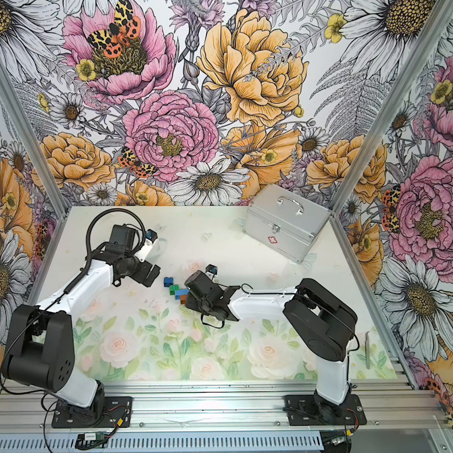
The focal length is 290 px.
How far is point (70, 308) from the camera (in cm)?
48.6
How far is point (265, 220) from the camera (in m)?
1.029
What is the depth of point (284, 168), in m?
1.122
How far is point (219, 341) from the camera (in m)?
0.881
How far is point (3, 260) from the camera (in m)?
0.884
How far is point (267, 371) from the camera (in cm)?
82.3
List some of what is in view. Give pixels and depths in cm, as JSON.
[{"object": "aluminium base rail", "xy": [156, 405], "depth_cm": 116.0}]
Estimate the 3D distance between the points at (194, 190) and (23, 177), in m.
0.631
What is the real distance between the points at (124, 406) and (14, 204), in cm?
70.9
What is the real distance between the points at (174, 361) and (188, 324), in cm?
12.0
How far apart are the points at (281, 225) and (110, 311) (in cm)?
65.1
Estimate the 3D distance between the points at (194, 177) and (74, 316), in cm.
78.9
